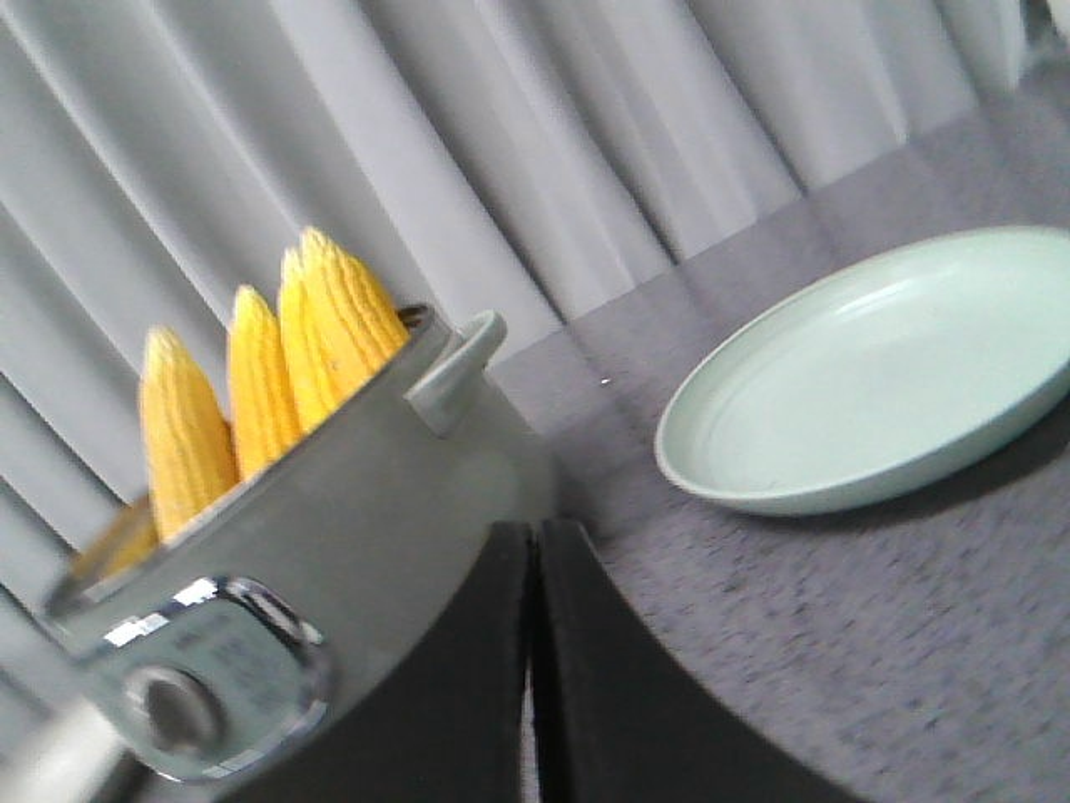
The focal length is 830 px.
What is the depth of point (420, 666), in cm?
7.9
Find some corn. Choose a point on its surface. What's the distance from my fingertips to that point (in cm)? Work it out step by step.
Where the fingertips would meet: pixel (534, 582), depth ≈ 12.0 cm
Corn: pixel (261, 397), depth ≈ 48.2 cm
Forward = object depth − fingertip depth = 48.2 − 12.0 = 36.2 cm
Right of the fingertips ≈ -15.8 cm
Down from the fingertips ≈ -1.7 cm
Straight-line distance = √(forward² + right² + down²) = √(36.2² + (-15.8)² + (-1.7)²) = 39.5 cm
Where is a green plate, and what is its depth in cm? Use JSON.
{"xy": [908, 363], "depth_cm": 37.2}
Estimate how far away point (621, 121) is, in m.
0.747
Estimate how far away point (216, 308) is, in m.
0.851
